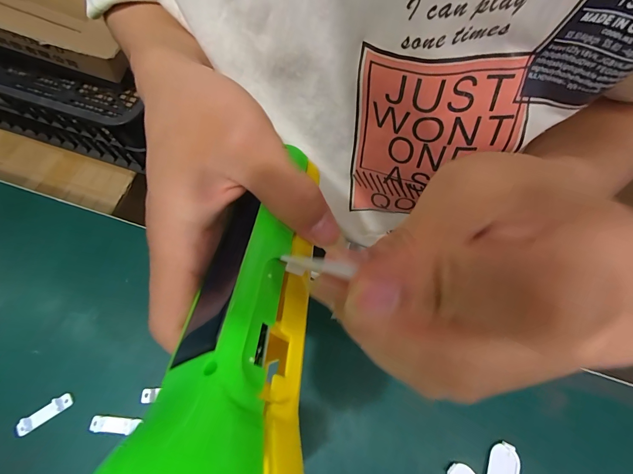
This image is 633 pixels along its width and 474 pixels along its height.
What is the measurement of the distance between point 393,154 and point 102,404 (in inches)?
10.80

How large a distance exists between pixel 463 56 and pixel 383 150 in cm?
7.2

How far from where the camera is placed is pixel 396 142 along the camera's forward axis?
20.5cm

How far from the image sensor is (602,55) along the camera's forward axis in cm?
15.8

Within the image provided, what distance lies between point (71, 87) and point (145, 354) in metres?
0.670

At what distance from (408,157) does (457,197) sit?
11.6 centimetres

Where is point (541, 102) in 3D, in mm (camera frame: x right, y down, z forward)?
(128, -76, 182)

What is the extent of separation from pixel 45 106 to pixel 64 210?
1.018 feet

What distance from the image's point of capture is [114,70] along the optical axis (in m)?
0.592

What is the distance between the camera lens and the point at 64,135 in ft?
1.876

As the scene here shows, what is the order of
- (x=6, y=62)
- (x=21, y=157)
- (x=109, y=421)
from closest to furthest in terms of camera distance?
1. (x=109, y=421)
2. (x=21, y=157)
3. (x=6, y=62)

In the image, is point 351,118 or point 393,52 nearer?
point 393,52

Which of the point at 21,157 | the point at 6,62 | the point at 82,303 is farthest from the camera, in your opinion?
the point at 6,62

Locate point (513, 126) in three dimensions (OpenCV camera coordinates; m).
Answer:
(0.112, -0.063, 0.182)

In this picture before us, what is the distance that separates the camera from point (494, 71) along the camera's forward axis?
0.164 meters

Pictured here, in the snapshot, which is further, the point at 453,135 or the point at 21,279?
the point at 21,279

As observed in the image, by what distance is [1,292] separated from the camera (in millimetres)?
269

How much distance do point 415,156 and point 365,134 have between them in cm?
3.6

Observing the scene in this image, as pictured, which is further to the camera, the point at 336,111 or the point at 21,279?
the point at 21,279

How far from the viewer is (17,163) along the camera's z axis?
582 mm

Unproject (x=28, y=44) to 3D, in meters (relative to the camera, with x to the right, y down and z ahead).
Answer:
(-0.498, -0.334, 0.556)

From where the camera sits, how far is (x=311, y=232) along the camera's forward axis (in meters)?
0.132

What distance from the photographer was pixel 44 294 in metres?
0.266
